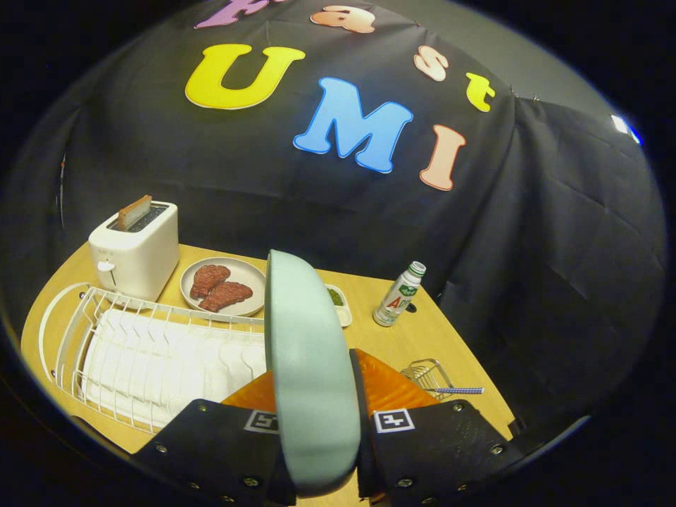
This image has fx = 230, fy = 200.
the spot at (473,144) to the pale green round plate seen at (309,365) dist ... 1.10 metres
proximity winner the pale green round plate seen at (309,365) vs the spot at (477,310) ... the pale green round plate seen at (309,365)
camera range to the spot at (247,141) ... 0.56 metres
range to the spot at (195,391) ... 0.23 metres
d(the spot at (247,141), the spot at (464,408)) ... 0.73 metres
the spot at (464,408) depth (from camera) ... 0.06 metres
depth at the spot at (473,144) ... 0.77 metres
